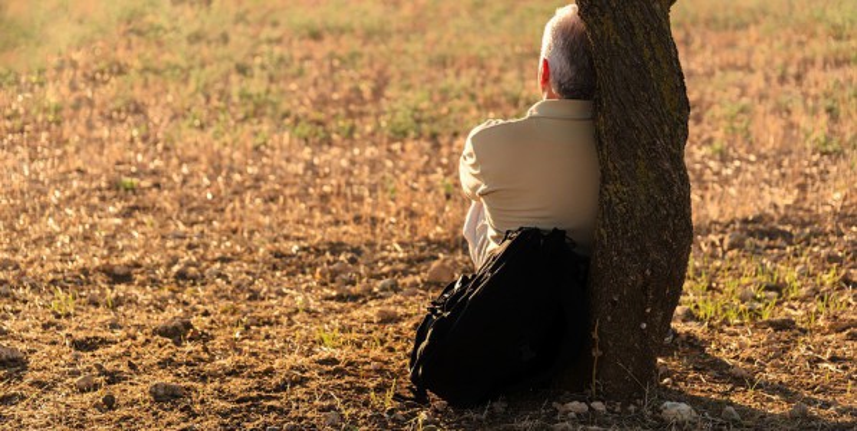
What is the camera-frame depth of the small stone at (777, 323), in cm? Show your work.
Edges: (760, 323), (795, 322)
Actual span parallel to the image plane ≈ 16.0 cm
Apparent span = √((795 − 760)² + (323 − 322)²) = 35 px
Focal length ≈ 2450 px
Depth = focal length × actual span ÷ apparent span = 2450 × 16.0 ÷ 35 = 1120.0 cm
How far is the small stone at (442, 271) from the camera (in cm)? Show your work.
Edges: (427, 271), (454, 271)
Actual span parallel to the image plane ≈ 15.0 cm
Apparent span = 454 − 427 = 27 px
Depth = focal length × actual span ÷ apparent span = 2450 × 15.0 ÷ 27 = 1361.1 cm
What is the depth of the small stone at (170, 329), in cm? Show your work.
Edges: (156, 334), (190, 321)
Actual span parallel to the image plane ≈ 16.5 cm
Apparent span = √((190 − 156)² + (334 − 321)²) = 36 px
Depth = focal length × actual span ÷ apparent span = 2450 × 16.5 ÷ 36 = 1122.9 cm
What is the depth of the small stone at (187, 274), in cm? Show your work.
Edges: (173, 274), (201, 274)
Actual span parallel to the image plane ≈ 15.2 cm
Apparent span = 201 − 173 = 28 px
Depth = focal length × actual span ÷ apparent span = 2450 × 15.2 ÷ 28 = 1330.0 cm
